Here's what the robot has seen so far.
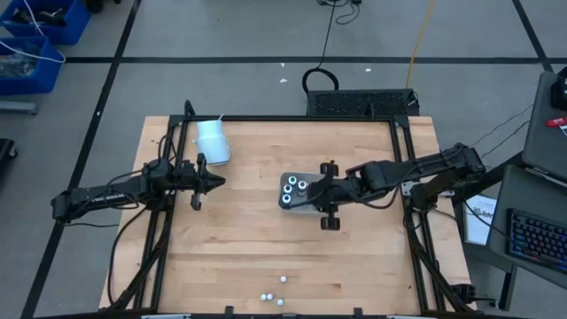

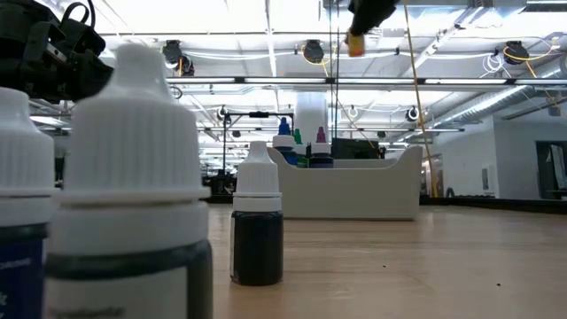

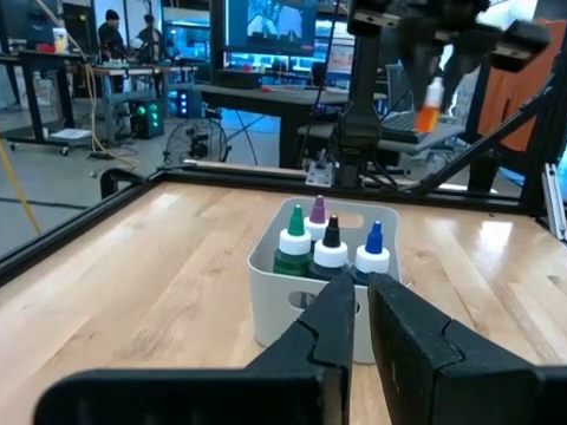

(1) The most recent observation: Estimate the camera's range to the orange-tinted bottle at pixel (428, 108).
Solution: 33.4 centimeters
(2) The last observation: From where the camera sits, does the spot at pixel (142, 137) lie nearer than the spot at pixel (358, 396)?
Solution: no
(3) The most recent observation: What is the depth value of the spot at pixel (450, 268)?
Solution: 49.5 centimeters
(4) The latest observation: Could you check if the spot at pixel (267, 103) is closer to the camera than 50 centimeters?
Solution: no
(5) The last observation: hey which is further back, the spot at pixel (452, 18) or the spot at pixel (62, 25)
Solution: the spot at pixel (62, 25)
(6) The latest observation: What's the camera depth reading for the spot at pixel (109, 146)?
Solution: 439.0 centimeters
